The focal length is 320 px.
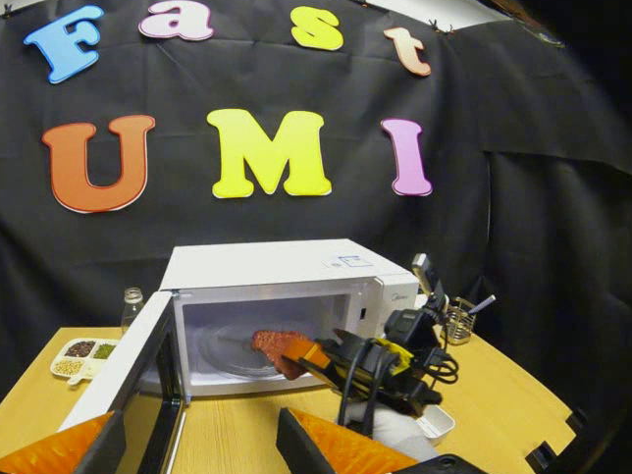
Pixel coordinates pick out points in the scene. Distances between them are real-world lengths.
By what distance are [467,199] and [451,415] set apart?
83.6cm

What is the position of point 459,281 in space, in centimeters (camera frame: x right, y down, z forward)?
(54.6, 15.5, 107.5)

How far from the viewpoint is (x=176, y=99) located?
0.715m

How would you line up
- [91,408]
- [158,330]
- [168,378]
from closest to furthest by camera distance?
1. [91,408]
2. [158,330]
3. [168,378]

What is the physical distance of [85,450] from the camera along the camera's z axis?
0.067m

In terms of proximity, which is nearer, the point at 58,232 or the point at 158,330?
the point at 158,330

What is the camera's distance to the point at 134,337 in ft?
0.825

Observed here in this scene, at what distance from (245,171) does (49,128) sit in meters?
0.555

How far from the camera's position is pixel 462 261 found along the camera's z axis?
1.068 meters

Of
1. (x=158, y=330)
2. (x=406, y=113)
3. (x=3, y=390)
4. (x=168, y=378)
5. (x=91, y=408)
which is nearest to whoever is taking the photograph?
(x=91, y=408)

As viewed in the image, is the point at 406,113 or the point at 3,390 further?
the point at 406,113

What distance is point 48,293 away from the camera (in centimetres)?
58.2

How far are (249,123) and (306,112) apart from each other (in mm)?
182

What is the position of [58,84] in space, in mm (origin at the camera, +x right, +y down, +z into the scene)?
(-621, -524, 546)

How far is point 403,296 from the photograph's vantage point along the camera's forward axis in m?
0.471

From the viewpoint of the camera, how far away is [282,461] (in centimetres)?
32.9

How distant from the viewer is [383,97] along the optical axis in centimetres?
95.5

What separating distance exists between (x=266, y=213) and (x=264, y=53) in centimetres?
56.9

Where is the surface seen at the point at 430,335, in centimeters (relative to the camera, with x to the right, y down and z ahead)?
(15.0, 12.6, 35.7)

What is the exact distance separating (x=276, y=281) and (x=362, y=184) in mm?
613

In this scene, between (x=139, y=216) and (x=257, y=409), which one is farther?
(x=139, y=216)

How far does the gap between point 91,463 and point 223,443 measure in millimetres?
378

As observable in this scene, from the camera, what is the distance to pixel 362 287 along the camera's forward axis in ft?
1.557
